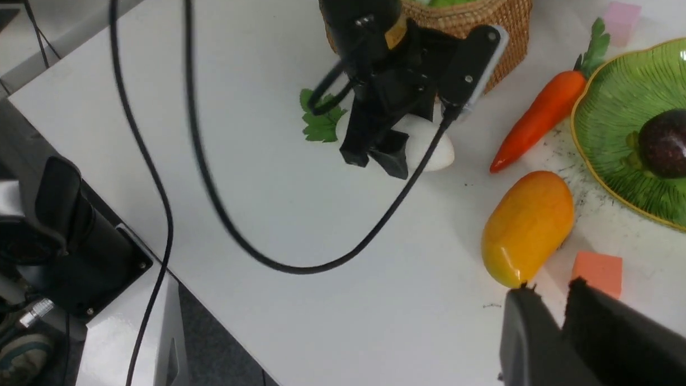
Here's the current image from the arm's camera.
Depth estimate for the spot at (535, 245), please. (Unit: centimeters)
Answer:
43.9 cm from the camera.
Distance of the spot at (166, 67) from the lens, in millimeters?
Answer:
It's 805 mm away.
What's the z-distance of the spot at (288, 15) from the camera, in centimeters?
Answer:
The spot at (288, 15) sits about 81.3 cm away.
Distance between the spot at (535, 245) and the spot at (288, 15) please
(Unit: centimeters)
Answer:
I get 55.7 cm.
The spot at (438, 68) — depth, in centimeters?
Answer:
It's 40.0 cm away.
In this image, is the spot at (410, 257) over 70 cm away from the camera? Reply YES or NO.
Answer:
NO
